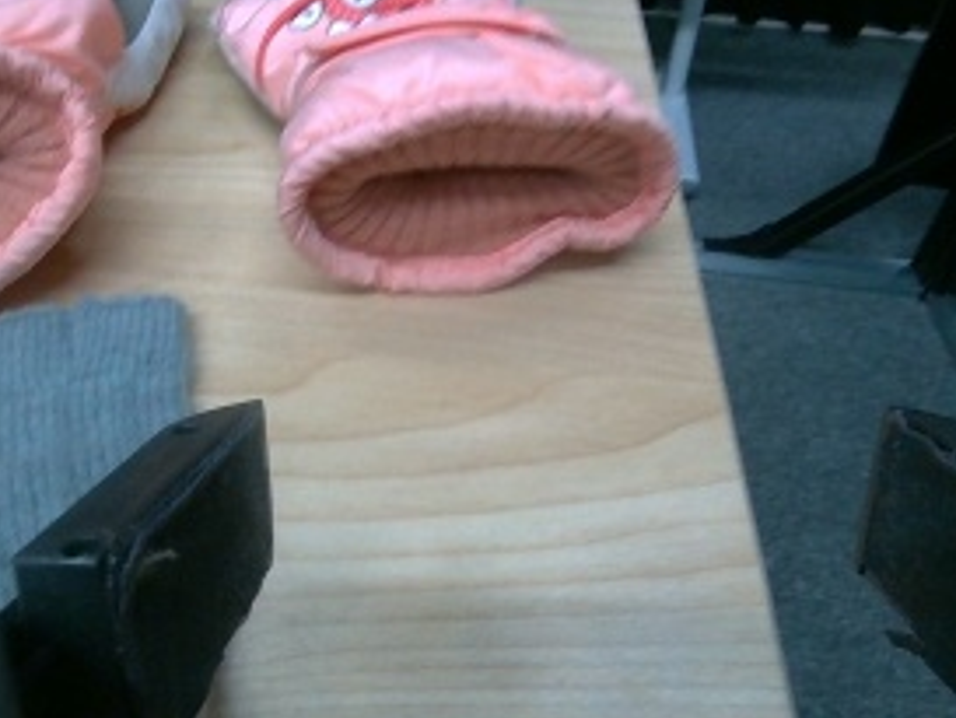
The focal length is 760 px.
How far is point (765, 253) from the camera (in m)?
1.225
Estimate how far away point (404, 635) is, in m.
0.134
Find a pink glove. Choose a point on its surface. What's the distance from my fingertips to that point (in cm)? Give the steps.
Where the fingertips would meet: pixel (549, 457), depth ~ 11.2 cm
Pink glove: pixel (481, 155), depth ~ 17.5 cm
Forward = object depth - fingertip depth = 17.5 - 11.2 = 6.3 cm
Right of the fingertips ~ -1.1 cm
Down from the fingertips ~ -6.5 cm
Straight-line distance = sqrt(forward**2 + right**2 + down**2) = sqrt(6.3**2 + (-1.1)**2 + (-6.5)**2) = 9.1 cm
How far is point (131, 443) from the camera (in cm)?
15.0
